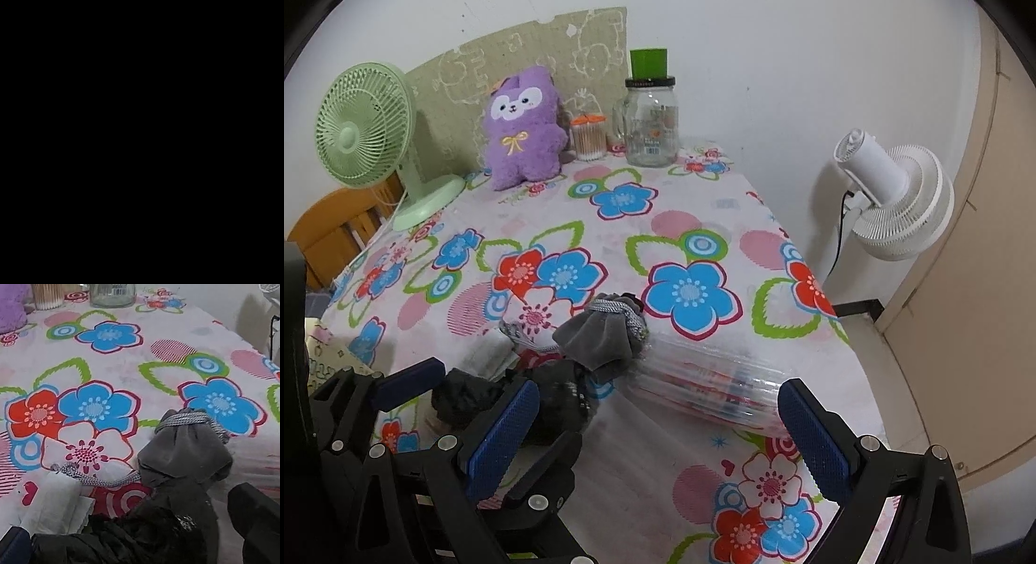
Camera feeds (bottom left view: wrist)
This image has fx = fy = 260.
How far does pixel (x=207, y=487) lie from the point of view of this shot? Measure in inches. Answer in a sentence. Looking through the camera, pixel (x=207, y=487) is about 6.0 inches away.
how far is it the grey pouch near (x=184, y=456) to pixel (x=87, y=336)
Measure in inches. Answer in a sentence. The segment joining the grey pouch near (x=184, y=456) and pixel (x=87, y=336) has a length of 9.4 inches.
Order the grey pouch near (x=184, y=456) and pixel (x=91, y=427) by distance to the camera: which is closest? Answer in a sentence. Between the grey pouch near (x=184, y=456) and pixel (x=91, y=427), the one that comes first in depth is the grey pouch near (x=184, y=456).
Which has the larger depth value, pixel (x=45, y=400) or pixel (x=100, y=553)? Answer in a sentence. For pixel (x=45, y=400) versus pixel (x=100, y=553), the deeper object is pixel (x=45, y=400).
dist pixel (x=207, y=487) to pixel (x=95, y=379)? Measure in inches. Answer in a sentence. The straight-line distance between pixel (x=207, y=487) and pixel (x=95, y=379) is 6.2 inches.
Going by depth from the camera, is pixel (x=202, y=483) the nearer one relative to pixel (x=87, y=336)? Yep
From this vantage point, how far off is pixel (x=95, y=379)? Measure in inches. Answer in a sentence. Measured from the camera, pixel (x=95, y=379) is 10.1 inches away.
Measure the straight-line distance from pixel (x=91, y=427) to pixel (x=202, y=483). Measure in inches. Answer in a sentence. The distance from pixel (x=91, y=427) to pixel (x=202, y=483) is 4.1 inches.
